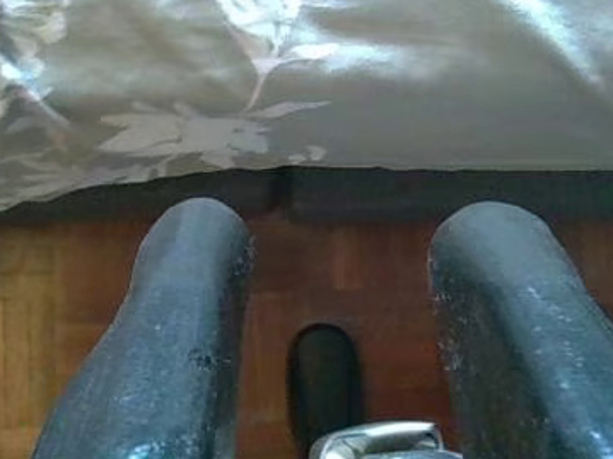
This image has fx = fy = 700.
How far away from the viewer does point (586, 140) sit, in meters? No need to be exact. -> About 0.30 m.
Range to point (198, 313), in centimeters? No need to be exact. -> The camera is 7 cm from point (198, 313).
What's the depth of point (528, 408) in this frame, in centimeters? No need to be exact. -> That's 7 cm.
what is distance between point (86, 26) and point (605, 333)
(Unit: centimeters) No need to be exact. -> Just about 22 cm.
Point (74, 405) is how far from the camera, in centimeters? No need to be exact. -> Around 6 cm.
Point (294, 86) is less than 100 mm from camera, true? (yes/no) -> no
